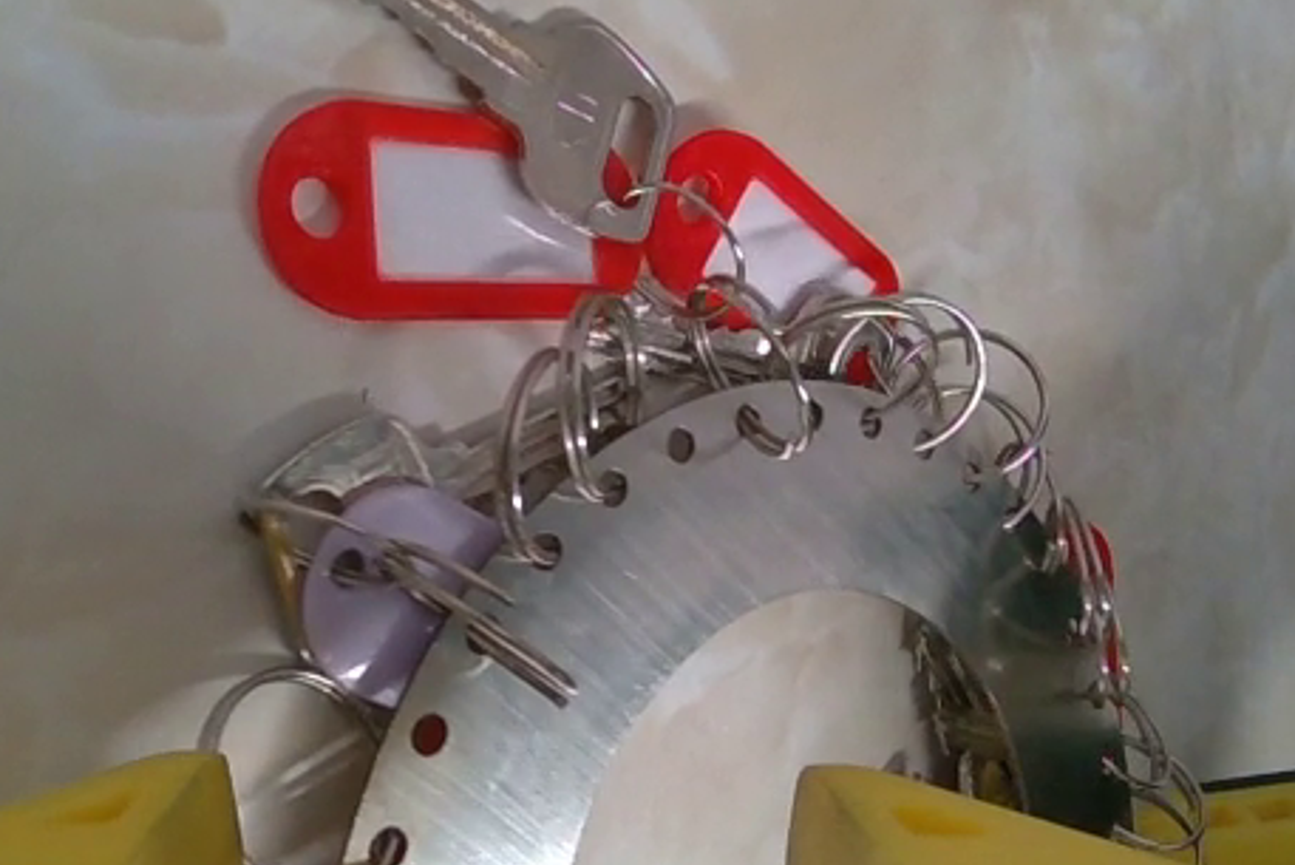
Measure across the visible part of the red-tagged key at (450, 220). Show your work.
Actual span ≈ 2.2 cm
Endpoints: (450, 109), (450, 319)
Span in pixels = 319 - 109 = 210 px
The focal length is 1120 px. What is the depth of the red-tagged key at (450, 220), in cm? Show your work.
Depth = focal length · actual span / span in pixels = 1120 · 2.2 / 210 = 11.7 cm
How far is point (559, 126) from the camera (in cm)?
12.8
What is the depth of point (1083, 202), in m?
0.202
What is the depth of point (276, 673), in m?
0.111
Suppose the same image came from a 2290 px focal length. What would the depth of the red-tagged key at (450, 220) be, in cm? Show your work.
Depth = focal length · actual span / span in pixels = 2290 · 2.2 / 210 = 24.0 cm
